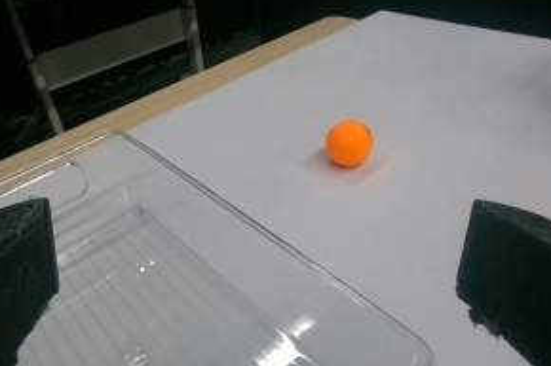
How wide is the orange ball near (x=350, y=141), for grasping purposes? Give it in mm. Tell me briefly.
Edge to edge, the orange ball near (x=350, y=141) spans 39 mm.
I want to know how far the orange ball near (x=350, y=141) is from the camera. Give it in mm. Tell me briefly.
Relative to the camera, the orange ball near (x=350, y=141) sits at a depth of 355 mm.
